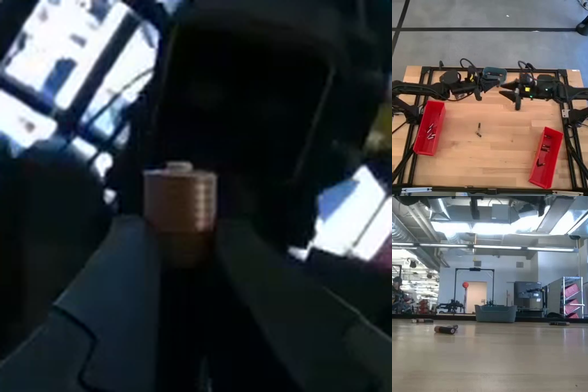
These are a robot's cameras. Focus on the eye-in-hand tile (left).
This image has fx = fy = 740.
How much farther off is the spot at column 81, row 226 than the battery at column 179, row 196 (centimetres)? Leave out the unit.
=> 8.9
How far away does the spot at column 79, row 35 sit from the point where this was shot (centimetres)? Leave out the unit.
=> 321.3
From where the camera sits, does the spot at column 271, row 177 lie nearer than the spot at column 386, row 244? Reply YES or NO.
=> YES.
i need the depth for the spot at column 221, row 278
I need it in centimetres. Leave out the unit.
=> 8.6
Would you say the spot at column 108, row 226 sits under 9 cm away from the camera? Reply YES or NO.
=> NO.
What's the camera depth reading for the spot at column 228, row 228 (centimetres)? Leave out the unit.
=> 10.2
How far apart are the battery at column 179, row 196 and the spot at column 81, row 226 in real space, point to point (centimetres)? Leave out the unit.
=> 9.3
